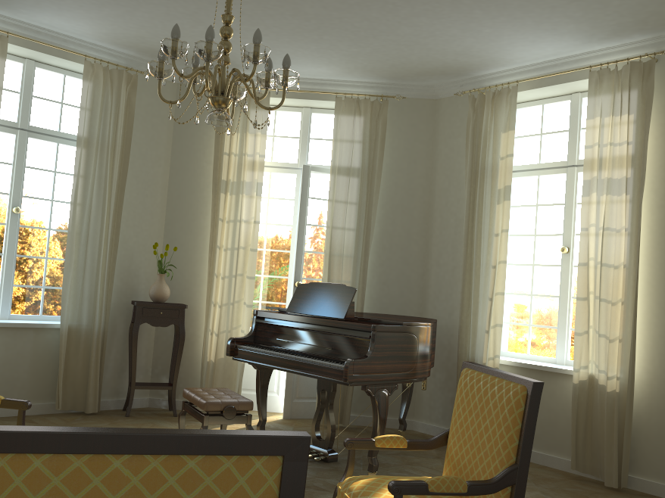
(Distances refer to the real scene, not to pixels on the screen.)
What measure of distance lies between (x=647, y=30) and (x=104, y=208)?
504 centimetres

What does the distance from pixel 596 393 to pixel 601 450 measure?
0.44m

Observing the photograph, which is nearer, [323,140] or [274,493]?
[274,493]

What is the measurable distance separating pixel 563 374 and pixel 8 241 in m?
5.25

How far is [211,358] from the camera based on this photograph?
6897mm

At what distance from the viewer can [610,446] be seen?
5243 mm

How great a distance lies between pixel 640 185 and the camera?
535 cm

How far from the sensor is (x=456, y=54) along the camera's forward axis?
240 inches

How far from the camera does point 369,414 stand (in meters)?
6.99

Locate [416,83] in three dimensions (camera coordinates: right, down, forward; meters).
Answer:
(0.88, -1.73, 7.04)

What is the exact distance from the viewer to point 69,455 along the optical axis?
1.23m

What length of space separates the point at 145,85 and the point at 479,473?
5.63m

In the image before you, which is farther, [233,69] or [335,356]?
[335,356]

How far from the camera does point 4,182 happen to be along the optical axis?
641 centimetres

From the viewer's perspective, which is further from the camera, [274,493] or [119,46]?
[119,46]

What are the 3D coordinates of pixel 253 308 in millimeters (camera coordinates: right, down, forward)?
(-876, 658, 7424)

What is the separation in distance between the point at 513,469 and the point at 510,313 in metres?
4.18

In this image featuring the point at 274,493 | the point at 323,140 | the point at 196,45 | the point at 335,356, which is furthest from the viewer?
the point at 323,140

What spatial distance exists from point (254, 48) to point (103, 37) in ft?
13.0

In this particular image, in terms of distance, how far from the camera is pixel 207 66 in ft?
9.71

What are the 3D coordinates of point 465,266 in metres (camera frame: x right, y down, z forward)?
(1.27, 0.17, 6.41)

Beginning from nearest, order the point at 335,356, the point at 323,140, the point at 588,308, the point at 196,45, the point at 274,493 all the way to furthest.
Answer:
the point at 274,493
the point at 196,45
the point at 335,356
the point at 588,308
the point at 323,140

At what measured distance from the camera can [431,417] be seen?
680 centimetres
